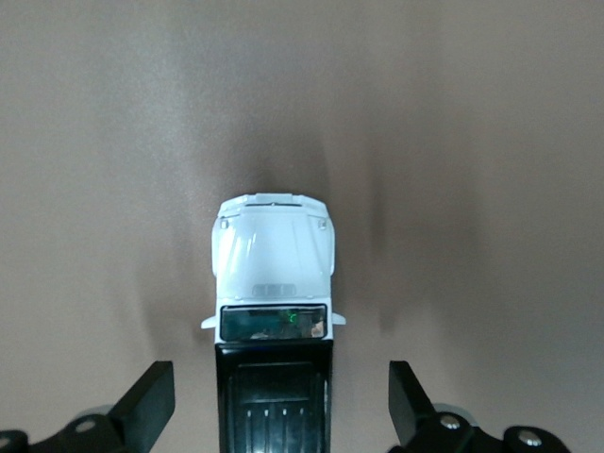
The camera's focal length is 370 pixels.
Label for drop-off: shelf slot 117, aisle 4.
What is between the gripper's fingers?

A black and white toy vehicle is between the two black gripper fingers.

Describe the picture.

A toy vehicle with a white hood and a black rear sits on a plain greyish-brown surface between two black gripper fingers.

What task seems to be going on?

Picking up a toy vehicle

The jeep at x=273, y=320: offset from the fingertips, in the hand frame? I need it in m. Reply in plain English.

Getting the fingertips onto the jeep at x=273, y=320 requires moving 0.001 m to the left, 0.032 m up and 0.027 m back.

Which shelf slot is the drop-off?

Slot 117

